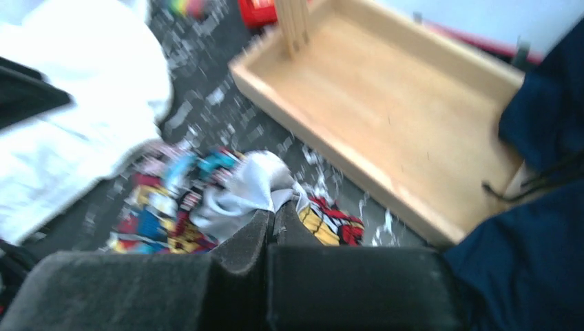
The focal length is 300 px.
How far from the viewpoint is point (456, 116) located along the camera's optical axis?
0.42 meters

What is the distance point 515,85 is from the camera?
15.04 inches

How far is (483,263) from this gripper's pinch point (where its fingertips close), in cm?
25.6

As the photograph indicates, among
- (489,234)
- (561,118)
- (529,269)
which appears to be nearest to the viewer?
(529,269)

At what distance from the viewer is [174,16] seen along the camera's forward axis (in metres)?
0.57

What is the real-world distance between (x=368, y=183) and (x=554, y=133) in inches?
8.44

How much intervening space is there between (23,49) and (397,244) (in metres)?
0.62

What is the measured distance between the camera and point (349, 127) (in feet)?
1.42

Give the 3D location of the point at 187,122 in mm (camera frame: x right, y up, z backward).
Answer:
(-167, 74, -475)

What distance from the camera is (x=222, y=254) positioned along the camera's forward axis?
7.8 cm

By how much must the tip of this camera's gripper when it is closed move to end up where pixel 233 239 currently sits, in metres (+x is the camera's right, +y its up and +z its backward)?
(-0.010, -0.004, 0.059)

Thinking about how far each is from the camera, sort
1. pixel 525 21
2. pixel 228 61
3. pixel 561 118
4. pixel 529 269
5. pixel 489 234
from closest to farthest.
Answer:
pixel 529 269, pixel 489 234, pixel 561 118, pixel 525 21, pixel 228 61

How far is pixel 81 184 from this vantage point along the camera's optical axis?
1.445ft

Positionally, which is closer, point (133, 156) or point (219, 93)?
point (133, 156)

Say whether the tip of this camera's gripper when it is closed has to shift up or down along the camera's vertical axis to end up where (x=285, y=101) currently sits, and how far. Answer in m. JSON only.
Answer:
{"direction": "up", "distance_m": 0.109}

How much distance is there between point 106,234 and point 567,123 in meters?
0.59

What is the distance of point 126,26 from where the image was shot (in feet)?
1.67

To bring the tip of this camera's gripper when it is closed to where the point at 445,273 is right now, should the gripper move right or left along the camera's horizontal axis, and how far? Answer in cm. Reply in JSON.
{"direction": "right", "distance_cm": 2.5}

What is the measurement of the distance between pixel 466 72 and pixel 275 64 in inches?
11.17

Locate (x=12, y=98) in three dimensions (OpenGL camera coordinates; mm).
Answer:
(-212, 53, -223)

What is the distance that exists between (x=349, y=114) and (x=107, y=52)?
399mm

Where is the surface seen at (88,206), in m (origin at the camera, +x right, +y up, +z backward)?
(-0.303, -0.056, -0.439)

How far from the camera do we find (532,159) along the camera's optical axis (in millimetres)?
339

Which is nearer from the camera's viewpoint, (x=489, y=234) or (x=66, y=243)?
(x=489, y=234)

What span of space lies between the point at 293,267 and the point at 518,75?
47.3 cm

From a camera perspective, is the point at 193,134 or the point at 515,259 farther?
the point at 193,134

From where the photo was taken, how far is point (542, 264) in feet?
0.82
